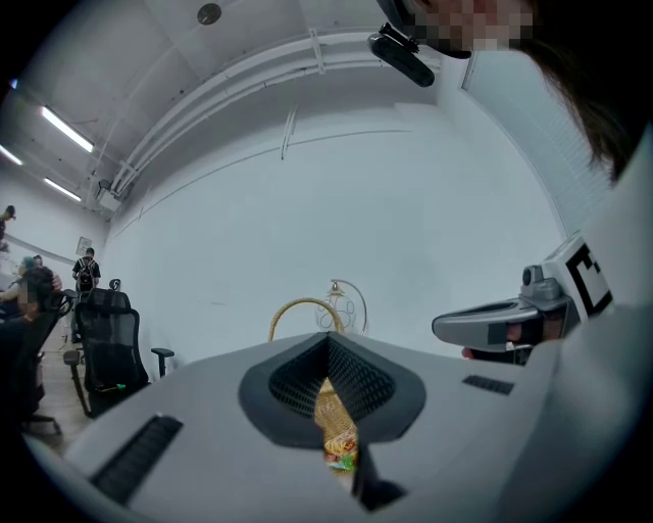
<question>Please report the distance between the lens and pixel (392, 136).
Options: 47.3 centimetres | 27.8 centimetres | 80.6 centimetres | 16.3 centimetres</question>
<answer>80.6 centimetres</answer>
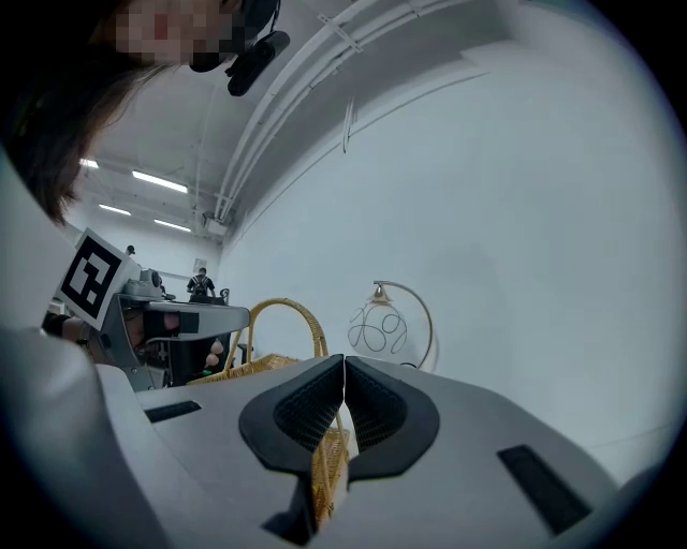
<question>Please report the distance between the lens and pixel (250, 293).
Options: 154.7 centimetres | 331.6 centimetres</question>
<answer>154.7 centimetres</answer>
